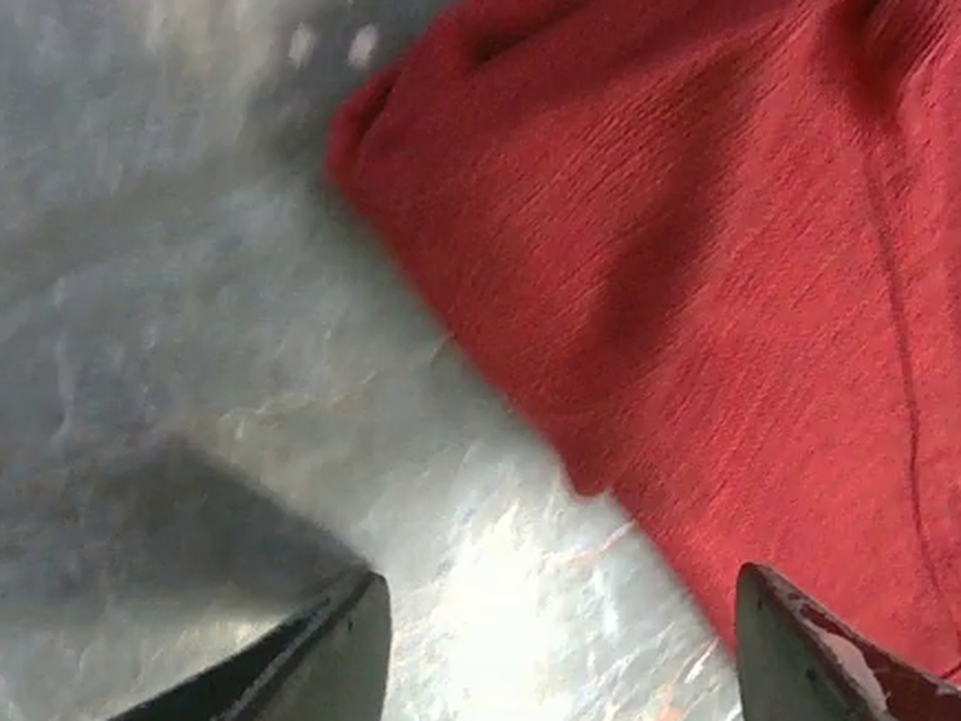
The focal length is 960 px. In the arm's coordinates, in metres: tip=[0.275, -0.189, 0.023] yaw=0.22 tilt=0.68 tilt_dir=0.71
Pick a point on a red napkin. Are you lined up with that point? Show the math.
Red napkin: pixel (781, 181)
Going straight down, the gripper lands at: (492, 528)
Offset right in the image ≈ 0.050 m
Offset up in the image ≈ 0.052 m
Image right, in the arm's axes = (cos(yaw), sin(yaw)) = (cos(0.22), sin(0.22)) = (0.976, 0.218)
Image up, in the arm's axes = (-sin(yaw), cos(yaw)) = (-0.218, 0.976)
Move = offset right × image right + offset up × image up = 0.050 × (0.976, 0.218) + 0.052 × (-0.218, 0.976) = (0.037, 0.062) m
New position = tip + move = (0.275, -0.189) + (0.037, 0.062) = (0.312, -0.127) m
Distance to move = √(0.037² + 0.062²) = 0.072 m
Lined up (within 0.02 m)? 0.072 ≥ 0.02, so no
